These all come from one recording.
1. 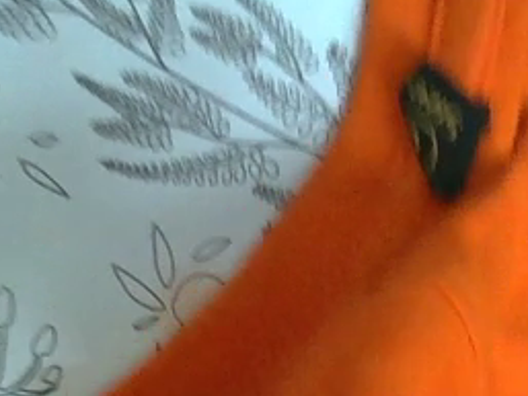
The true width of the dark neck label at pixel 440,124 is 12 mm.
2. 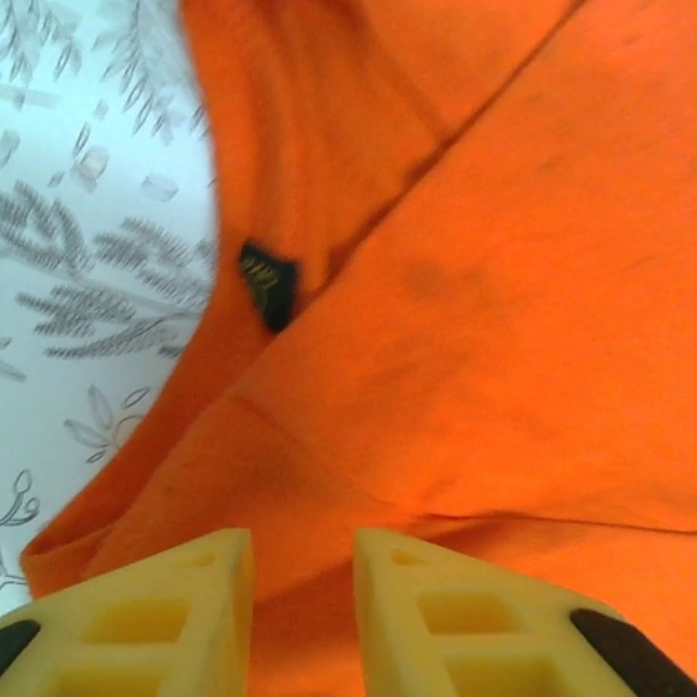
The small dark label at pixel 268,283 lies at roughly 133 mm from the camera.
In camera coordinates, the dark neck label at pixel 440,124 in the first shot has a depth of 127 mm.
